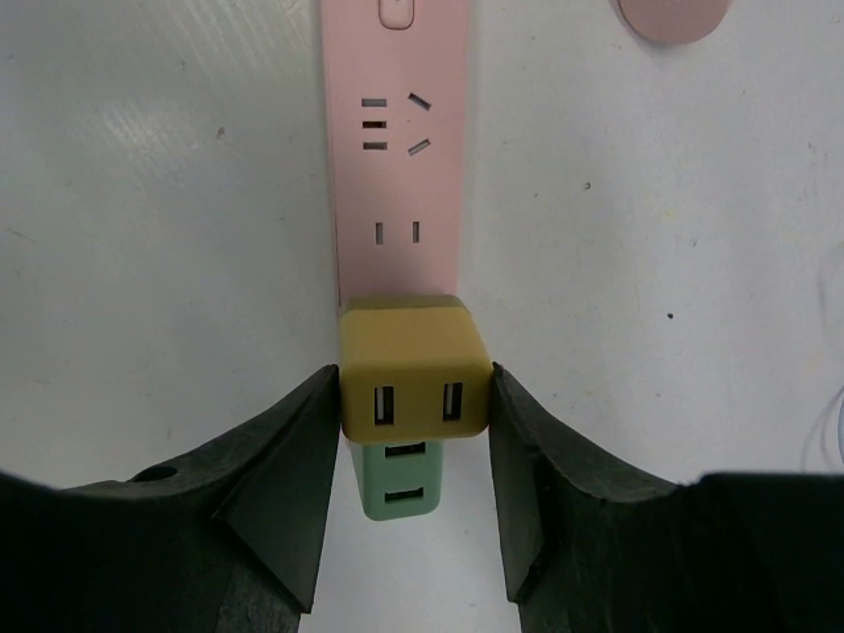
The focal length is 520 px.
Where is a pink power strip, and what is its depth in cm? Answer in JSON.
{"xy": [393, 52], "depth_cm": 15.4}
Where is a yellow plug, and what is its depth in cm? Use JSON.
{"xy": [414, 359], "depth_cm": 13.3}
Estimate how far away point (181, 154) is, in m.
0.18
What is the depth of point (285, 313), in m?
0.21
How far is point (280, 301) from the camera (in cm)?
20.5
